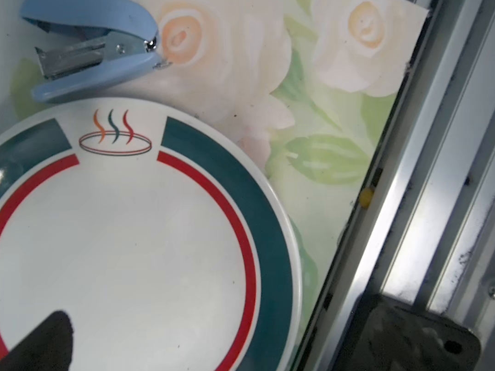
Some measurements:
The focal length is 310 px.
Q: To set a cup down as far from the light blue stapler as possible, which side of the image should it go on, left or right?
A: Right.
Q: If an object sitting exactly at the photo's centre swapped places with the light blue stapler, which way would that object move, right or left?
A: Left.
